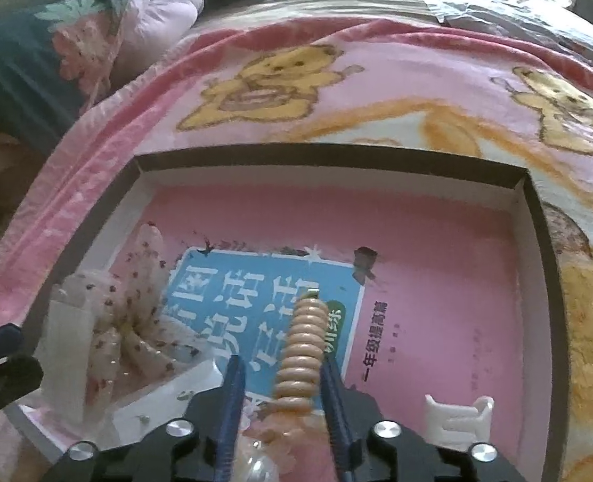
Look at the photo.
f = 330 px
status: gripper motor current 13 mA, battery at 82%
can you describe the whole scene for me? a shallow box with a dark rim and a pink bottom sits on a pink patterned blanket with cartoon bears. inside are a spotted sheer bow, a tan ribbed piece, a small white plastic piece and a blue label with chinese writing. the dark fingers of a gripper come in from the bottom edge.
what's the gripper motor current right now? the gripper motor current is 13 mA.
Depth to the tan ribbed hair clip at pixel (301, 356), please. (Unit: inches) 5.2 inches
Report the point-to-point distance between the shallow dark-rimmed box at pixel (328, 159) and the point at (153, 393). (Unit: inches) 6.8 inches
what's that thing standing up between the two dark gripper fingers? it's a shiny tan ribbed piece, kind of like a coil.
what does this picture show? a dark gripper reaching into a shallow box with a few small items in it, set on a pink blanket with bears on it.
